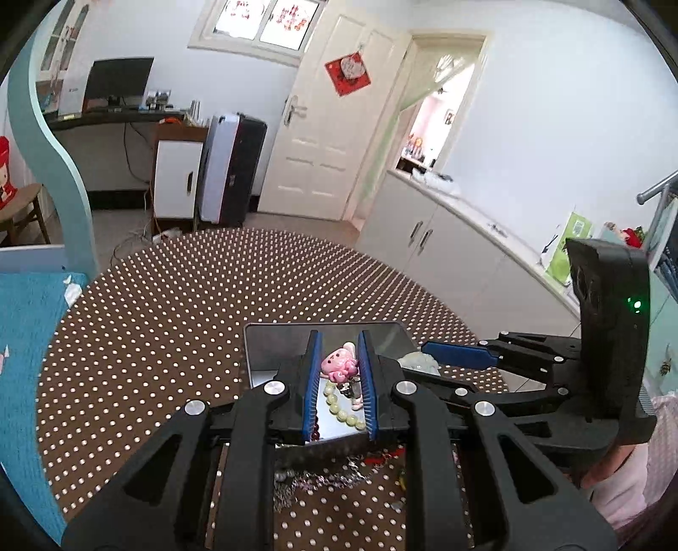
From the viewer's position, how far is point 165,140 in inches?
39.24

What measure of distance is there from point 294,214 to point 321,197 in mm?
285

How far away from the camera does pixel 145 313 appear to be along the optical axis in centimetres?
21.1

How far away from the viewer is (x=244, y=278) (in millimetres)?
316

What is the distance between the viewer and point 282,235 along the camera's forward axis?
1.435 ft

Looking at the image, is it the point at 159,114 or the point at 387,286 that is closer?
the point at 387,286

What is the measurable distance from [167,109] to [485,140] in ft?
6.341

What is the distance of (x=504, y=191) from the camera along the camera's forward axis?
118.0 cm

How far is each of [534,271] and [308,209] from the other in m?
1.937

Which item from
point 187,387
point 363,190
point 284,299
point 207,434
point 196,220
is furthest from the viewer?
point 363,190

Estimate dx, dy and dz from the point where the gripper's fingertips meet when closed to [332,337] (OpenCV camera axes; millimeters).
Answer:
(-6, 20, 87)

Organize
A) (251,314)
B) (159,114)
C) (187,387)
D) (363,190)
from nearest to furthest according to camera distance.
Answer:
(187,387), (251,314), (159,114), (363,190)

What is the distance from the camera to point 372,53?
1536mm

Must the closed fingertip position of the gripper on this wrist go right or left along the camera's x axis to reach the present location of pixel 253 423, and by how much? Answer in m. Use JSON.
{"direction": "left", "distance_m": 0.023}

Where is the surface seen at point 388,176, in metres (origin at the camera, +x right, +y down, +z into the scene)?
(0.255, -0.500, 1.264)

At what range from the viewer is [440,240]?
3.393ft

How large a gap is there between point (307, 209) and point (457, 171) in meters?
1.344

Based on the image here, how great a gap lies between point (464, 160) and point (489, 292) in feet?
3.166

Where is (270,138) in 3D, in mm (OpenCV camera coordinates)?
(-547, -1069, 1815)

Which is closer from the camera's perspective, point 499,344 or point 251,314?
point 499,344

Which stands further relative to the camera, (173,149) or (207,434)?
(173,149)

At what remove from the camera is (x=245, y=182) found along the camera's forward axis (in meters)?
1.539

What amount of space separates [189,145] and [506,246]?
153.6 cm

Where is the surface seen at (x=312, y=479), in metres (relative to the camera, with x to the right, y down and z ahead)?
(-0.021, 0.155, 0.150)

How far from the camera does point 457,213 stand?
95.3cm

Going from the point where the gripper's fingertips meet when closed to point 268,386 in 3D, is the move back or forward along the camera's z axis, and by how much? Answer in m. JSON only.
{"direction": "back", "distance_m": 0.054}

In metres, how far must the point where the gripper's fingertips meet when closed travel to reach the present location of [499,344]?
0.119
